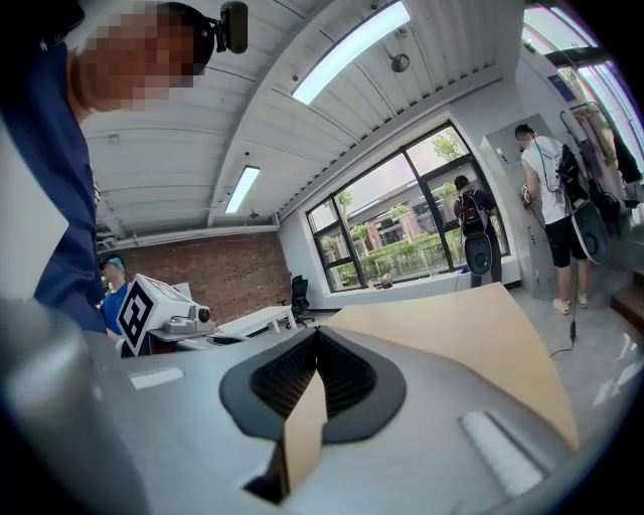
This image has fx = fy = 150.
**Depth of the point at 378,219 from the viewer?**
2.59 meters

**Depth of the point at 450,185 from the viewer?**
1.70 meters

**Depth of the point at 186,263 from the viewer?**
2.53 meters

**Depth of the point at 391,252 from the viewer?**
2.53 meters

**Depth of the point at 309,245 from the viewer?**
3.49 meters

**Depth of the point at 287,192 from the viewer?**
3.06 meters

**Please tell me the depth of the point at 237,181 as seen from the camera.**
1.73 meters

